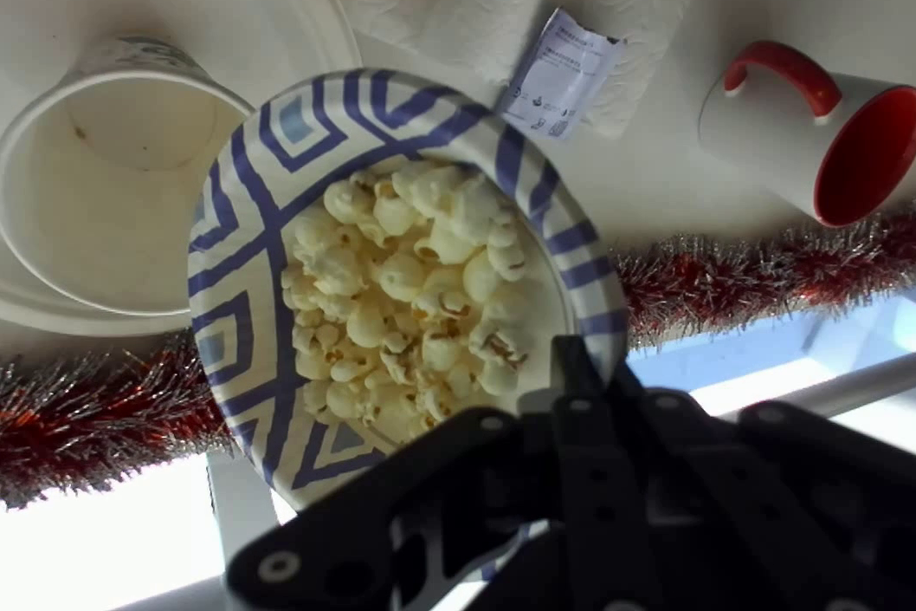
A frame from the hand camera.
If a person carried the cup to the bowl @ (362, 118), would they be moving it farther from the camera or closer to the camera?
closer
From the camera's view, to reach the cup, which way must the bowl @ (362, 118) travel horizontally?
right
Taking the bowl @ (362, 118) as reference, does the white plate @ (1, 37) lie to the right or left of it in the picture?
left
When the bowl @ (362, 118) is moved over to the white plate @ (1, 37), does it end up farther from the camera or closer to it?
farther
